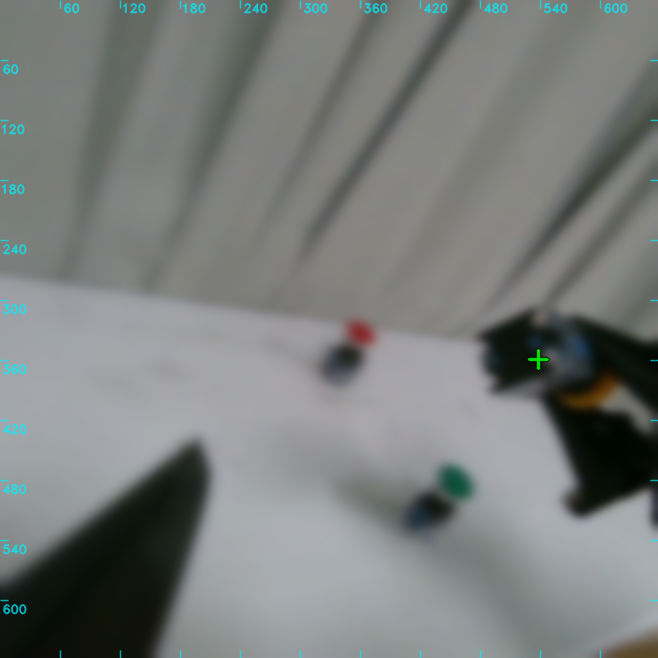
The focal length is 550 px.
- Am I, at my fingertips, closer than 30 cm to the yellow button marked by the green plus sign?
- Yes
